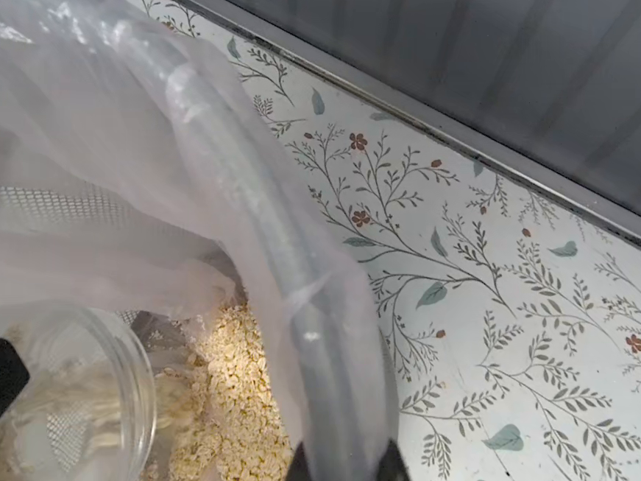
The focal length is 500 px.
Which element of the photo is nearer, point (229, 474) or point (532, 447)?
point (229, 474)

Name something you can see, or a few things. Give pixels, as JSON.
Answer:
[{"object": "open jar", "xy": [84, 419]}]

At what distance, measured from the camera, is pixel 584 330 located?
1.408ft

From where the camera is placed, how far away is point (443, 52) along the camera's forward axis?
0.438m

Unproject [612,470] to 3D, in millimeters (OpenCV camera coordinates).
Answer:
(234, 168, 397)

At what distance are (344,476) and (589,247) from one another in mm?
447

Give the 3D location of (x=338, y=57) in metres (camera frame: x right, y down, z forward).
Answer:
(0.021, -0.188, 0.523)

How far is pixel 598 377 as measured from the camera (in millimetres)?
417

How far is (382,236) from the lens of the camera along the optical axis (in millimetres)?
454

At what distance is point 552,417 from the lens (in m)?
0.408

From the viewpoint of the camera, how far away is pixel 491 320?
43.1cm

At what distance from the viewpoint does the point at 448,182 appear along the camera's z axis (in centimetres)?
47.1

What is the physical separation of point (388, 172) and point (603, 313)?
0.227m

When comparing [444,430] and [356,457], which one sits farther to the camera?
[444,430]

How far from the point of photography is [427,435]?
40.3 centimetres

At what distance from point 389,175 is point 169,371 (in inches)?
9.74

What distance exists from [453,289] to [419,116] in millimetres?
169

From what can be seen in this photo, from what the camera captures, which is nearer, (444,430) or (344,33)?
(444,430)
